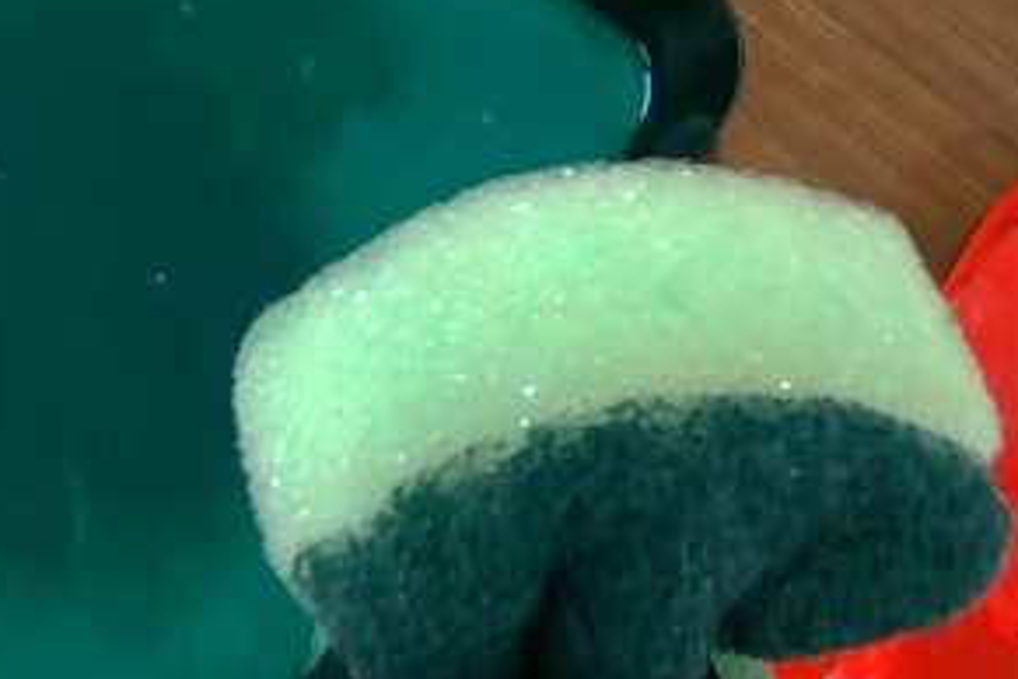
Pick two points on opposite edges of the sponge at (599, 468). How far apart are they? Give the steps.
Real span ≈ 5.2 cm
Endpoints: (337, 650), (913, 253)
Span in the image = √((913 - 337)² + (650 - 253)²) = 700 px
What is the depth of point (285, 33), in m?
0.27
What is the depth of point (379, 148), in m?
0.28
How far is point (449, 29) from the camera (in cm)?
28.2
